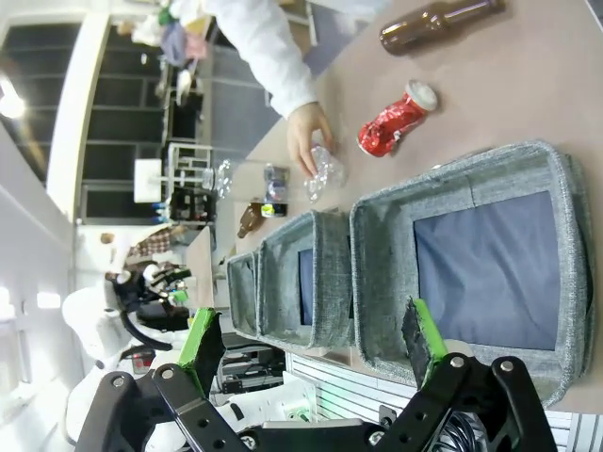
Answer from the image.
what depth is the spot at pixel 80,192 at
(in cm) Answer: about 489cm
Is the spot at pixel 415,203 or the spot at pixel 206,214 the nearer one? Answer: the spot at pixel 415,203
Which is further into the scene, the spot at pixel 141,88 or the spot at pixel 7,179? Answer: the spot at pixel 141,88
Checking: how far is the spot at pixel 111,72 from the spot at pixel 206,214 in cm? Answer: about 321cm
